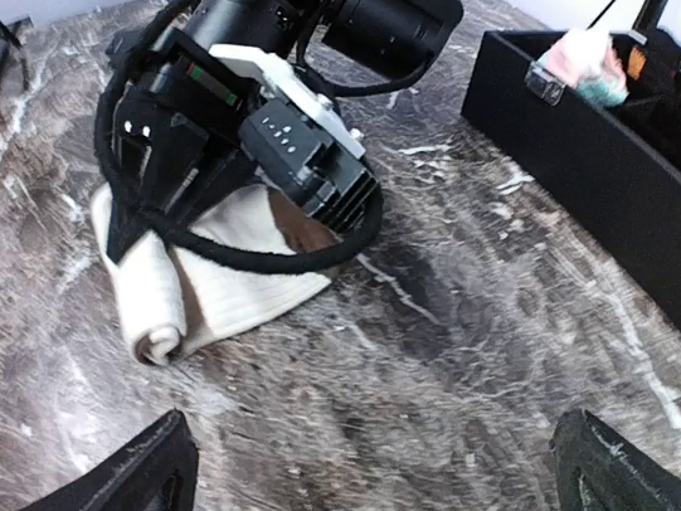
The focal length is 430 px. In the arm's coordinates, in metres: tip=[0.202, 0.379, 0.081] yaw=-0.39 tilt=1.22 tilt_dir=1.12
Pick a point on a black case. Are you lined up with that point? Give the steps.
Black case: at (679, 189)
Going straight down, the gripper lands at: (345, 487)
Error right in the picture ≈ 0.171 m
Error up in the picture ≈ 0.123 m
Picture right, in the arm's axes = (cos(yaw), sin(yaw)) = (cos(-0.39), sin(-0.39)) = (0.925, -0.380)
Picture up, in the arm's axes = (-sin(yaw), cos(yaw)) = (0.380, 0.925)
Move = error right × picture right + error up × picture up = 0.171 × (0.925, -0.380) + 0.123 × (0.380, 0.925) = (0.205, 0.049) m
Goal = tip + move = (0.202, 0.379) + (0.205, 0.049) = (0.407, 0.428) m
Length of the move = √(0.205² + 0.049²) = 0.211 m
Lined up (within 0.02 m)? 0.211 ≥ 0.02, so no
